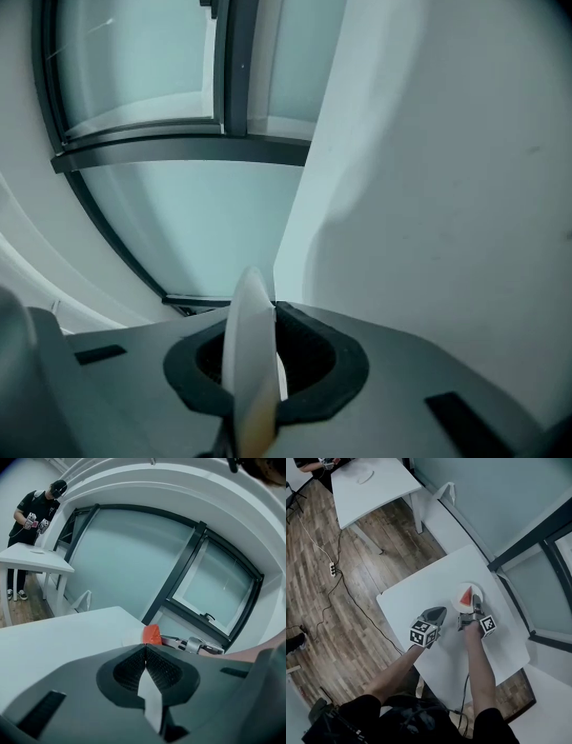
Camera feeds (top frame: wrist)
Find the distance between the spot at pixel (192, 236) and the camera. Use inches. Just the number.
31.4
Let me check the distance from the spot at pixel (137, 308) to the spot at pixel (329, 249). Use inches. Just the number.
65.7
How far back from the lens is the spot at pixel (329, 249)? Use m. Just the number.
0.130
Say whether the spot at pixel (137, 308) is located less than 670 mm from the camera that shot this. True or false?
False
